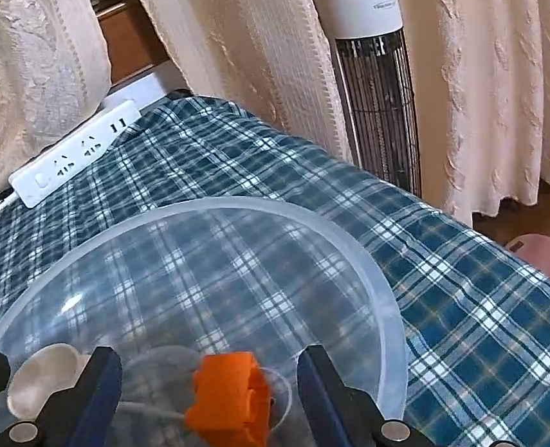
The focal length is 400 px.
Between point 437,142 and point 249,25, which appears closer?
point 249,25

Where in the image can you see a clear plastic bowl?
(390, 313)

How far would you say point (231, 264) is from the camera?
23.4 centimetres

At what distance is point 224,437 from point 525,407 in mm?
117

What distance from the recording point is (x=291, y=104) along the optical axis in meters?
0.535

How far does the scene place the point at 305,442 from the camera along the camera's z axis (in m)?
0.140

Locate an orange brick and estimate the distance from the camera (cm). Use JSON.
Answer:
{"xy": [228, 404], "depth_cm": 12.6}

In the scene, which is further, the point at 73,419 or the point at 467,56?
the point at 467,56

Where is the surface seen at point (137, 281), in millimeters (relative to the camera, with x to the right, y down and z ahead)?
(-89, 38, 247)

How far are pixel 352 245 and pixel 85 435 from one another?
0.132m

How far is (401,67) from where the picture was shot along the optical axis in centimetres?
55.4

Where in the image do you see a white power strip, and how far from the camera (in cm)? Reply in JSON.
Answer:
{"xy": [75, 158], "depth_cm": 43.3}

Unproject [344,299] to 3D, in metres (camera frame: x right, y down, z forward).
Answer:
(0.035, 0.036, 0.190)

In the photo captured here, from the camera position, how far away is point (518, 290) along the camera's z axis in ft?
0.530

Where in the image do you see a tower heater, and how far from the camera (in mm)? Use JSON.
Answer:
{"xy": [371, 69], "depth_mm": 539}

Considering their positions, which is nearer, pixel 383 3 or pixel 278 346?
pixel 278 346

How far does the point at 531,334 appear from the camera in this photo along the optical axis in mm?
143

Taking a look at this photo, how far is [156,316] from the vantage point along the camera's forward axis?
0.217 meters

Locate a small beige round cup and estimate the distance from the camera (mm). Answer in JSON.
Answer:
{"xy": [45, 374], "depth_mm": 170}

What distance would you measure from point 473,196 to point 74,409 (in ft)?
3.702

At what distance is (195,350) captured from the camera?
0.191m

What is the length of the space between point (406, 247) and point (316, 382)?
125mm
